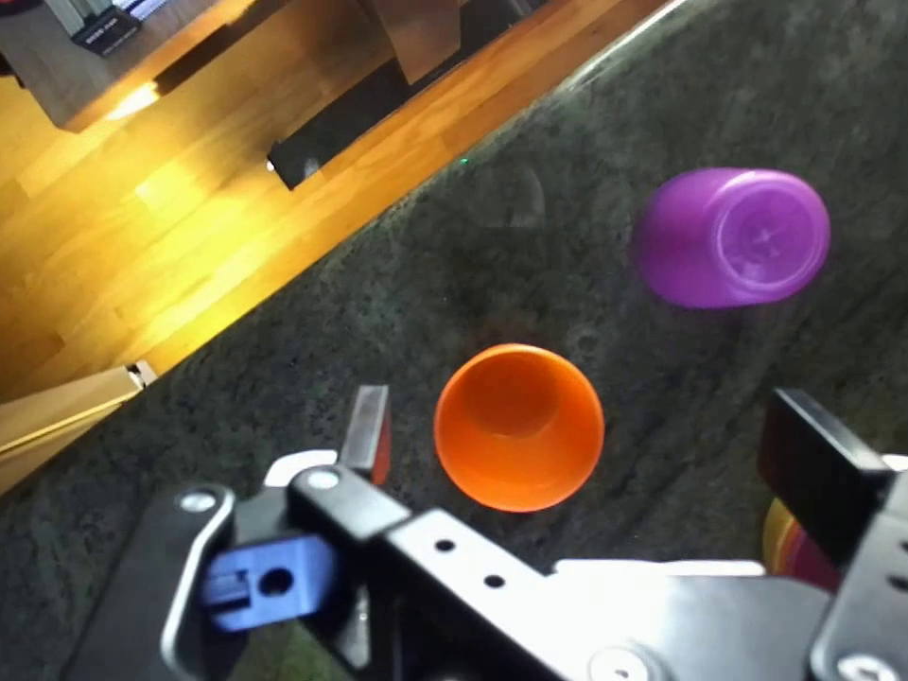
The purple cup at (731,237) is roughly 6 centimetres across.
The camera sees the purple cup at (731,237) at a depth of 30 centimetres.
